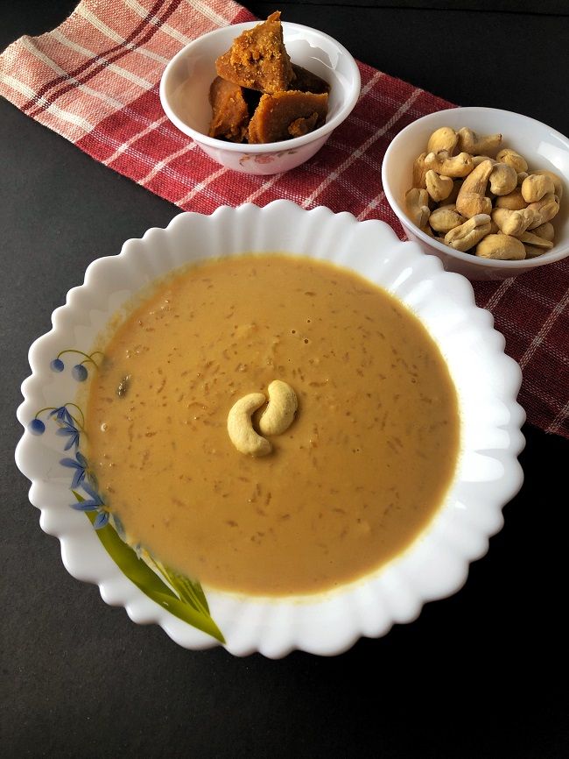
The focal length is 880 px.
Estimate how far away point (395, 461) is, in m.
0.361
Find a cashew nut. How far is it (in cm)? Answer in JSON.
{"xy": [246, 426], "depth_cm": 35.8}
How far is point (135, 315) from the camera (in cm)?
39.6
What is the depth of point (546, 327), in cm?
43.1
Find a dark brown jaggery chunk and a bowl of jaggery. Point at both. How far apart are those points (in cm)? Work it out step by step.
Dark brown jaggery chunk: at (258, 58), depth ≈ 45.1 cm
Bowl of jaggery: at (260, 94), depth ≈ 46.9 cm
Offset in the image plane ≈ 1.3 cm
Depth offset = 46.9 - 45.1 = 1.8 cm
Straight-line distance = sqrt(offset in the image plane^2 + depth offset^2) = sqrt(1.3^2 + 1.8^2) = 2.2 cm
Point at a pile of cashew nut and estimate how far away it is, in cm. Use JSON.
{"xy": [482, 196], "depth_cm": 42.2}
